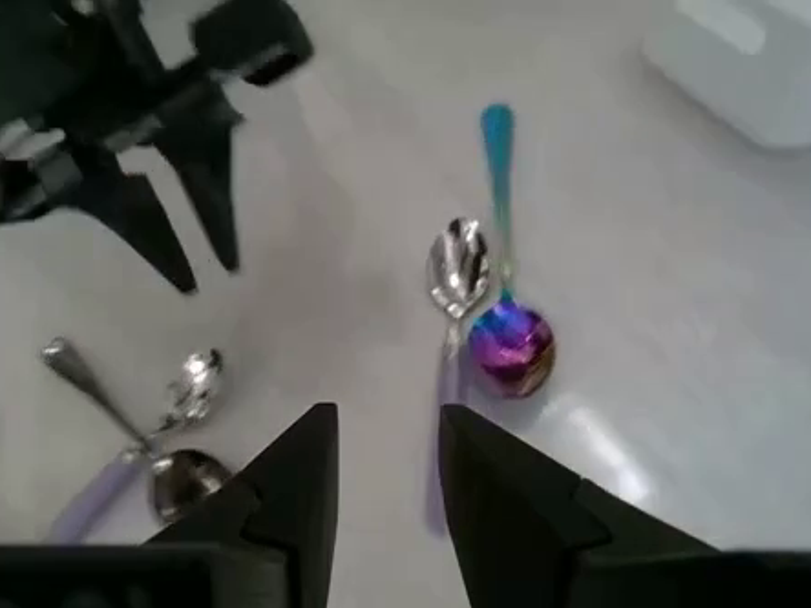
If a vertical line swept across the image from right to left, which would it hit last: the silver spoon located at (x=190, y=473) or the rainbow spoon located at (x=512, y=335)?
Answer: the silver spoon
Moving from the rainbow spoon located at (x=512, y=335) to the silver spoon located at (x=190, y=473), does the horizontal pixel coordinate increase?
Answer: no
